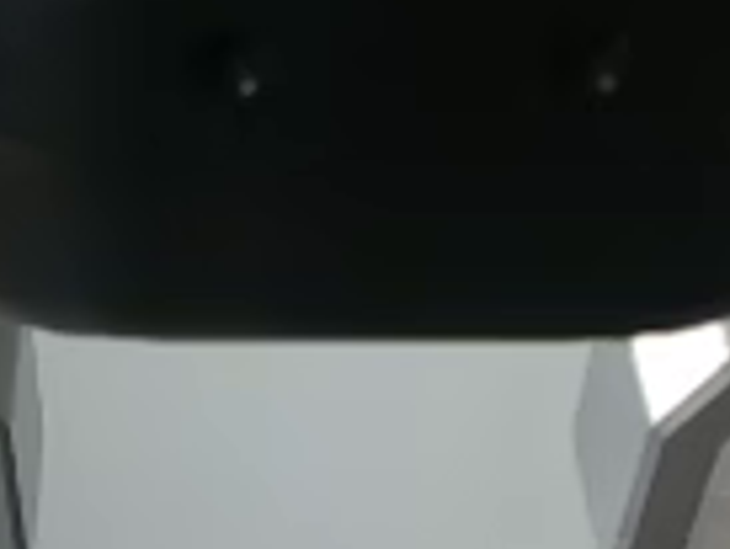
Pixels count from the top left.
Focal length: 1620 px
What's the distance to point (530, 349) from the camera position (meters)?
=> Approx. 1.40 meters.
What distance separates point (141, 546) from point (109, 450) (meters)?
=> Approx. 0.11 meters.
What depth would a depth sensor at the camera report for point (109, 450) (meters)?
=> Approx. 1.59 meters.
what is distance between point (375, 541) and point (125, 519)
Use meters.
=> Approx. 0.27 meters.
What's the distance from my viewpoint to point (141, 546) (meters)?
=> Approx. 1.61 meters.
